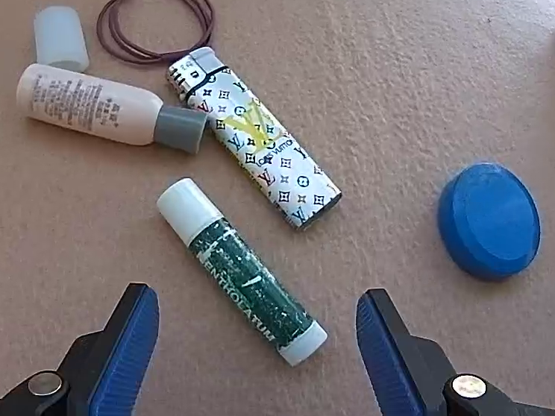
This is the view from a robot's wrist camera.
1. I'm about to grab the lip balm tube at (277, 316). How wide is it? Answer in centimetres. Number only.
1.5
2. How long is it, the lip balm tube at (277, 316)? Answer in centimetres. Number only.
7.0
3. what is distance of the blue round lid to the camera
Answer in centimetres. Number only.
16.7
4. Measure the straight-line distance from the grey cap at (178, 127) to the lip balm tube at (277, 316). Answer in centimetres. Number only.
7.2
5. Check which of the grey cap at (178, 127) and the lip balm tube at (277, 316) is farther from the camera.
grey cap
